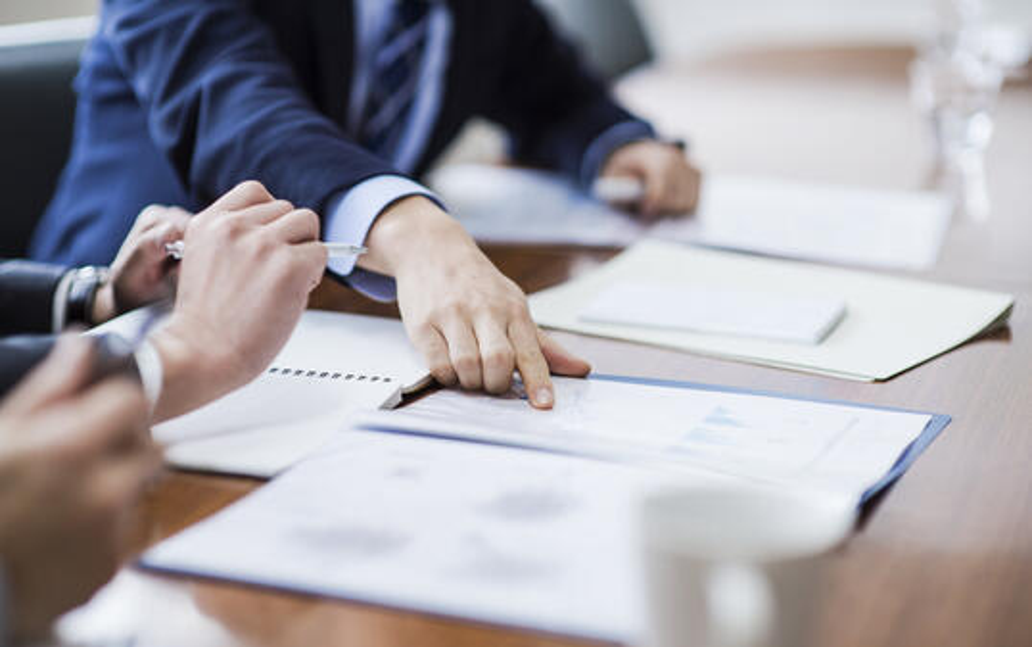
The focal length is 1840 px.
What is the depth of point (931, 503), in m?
0.936
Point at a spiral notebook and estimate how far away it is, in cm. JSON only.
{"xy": [298, 398], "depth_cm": 104.5}
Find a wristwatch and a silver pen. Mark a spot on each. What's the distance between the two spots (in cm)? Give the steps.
Wristwatch: at (85, 292), depth ≈ 114.9 cm
Silver pen: at (330, 250), depth ≈ 114.8 cm
Difference in the image plane ≈ 15.6 cm
Depth difference = 114.9 − 114.8 = 0.1 cm
Total distance = √(difference in the image plane² + depth difference²) = √(15.6² + 0.1²) = 15.6 cm
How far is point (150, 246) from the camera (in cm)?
112.7
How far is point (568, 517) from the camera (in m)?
0.888
